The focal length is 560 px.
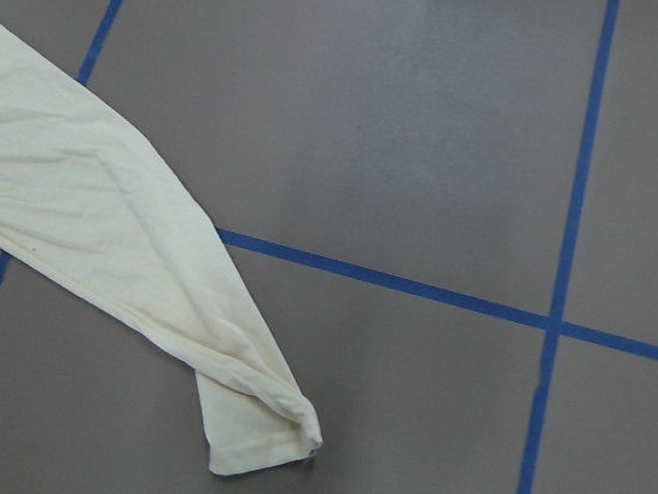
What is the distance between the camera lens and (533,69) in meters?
0.441

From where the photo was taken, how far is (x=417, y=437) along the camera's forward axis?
0.389 m

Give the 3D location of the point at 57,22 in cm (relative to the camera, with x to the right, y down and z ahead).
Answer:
(-22.3, -18.5, 46.0)

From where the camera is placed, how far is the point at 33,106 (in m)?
0.445

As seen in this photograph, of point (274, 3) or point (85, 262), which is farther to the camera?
point (274, 3)

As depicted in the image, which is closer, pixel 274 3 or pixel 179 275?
pixel 179 275

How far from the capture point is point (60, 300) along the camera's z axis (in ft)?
1.360

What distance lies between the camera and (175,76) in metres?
0.448

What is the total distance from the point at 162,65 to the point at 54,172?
0.118 m

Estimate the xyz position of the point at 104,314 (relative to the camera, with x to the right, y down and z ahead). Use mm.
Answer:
(-163, 49, 412)

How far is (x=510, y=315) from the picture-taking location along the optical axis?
0.403m

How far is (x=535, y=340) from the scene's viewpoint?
1.309 feet

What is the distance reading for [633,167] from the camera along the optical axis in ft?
1.387

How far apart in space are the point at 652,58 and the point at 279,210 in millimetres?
326

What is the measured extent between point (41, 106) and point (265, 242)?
0.210m

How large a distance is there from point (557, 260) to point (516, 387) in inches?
3.86

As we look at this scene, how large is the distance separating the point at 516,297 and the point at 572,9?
0.248 meters

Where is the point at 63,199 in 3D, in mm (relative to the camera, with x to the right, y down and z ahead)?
(-201, -36, 429)

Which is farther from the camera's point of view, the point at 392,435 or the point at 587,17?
the point at 587,17

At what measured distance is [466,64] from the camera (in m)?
0.444

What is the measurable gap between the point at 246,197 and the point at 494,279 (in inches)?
7.69
